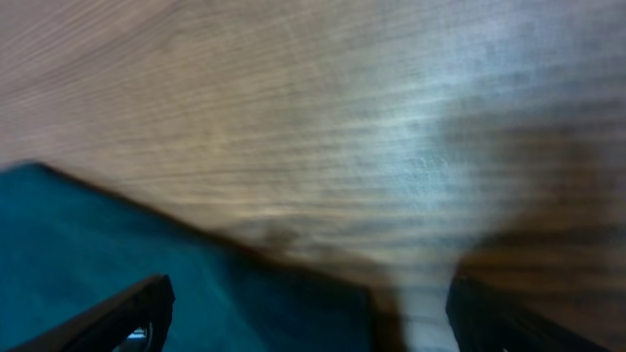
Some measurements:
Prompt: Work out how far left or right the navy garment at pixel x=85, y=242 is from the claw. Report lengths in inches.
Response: left 5.4

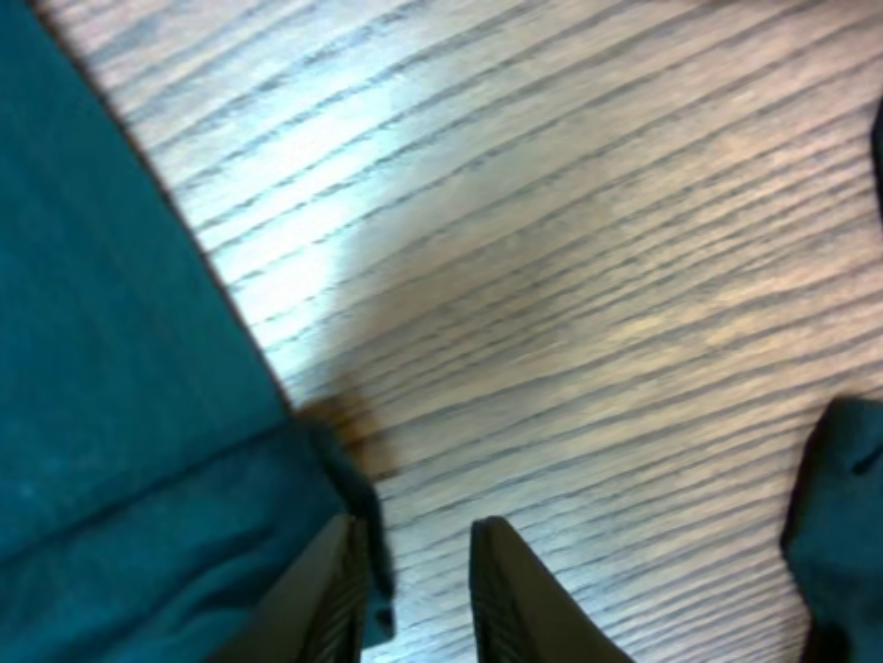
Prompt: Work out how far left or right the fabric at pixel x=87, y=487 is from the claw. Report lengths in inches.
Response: left 3.7

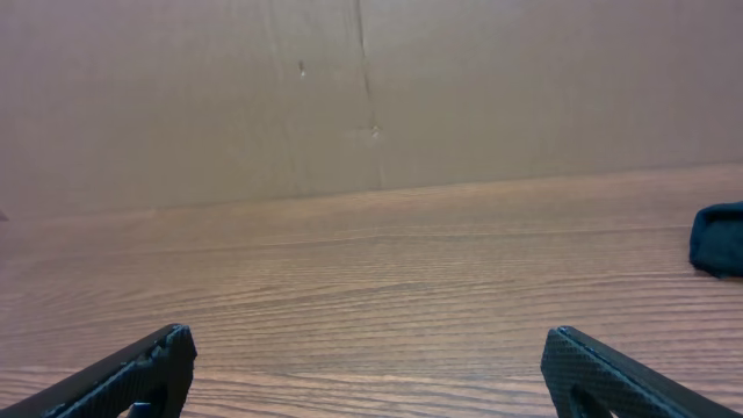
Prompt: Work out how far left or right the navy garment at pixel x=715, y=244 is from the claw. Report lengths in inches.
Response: right 12.4

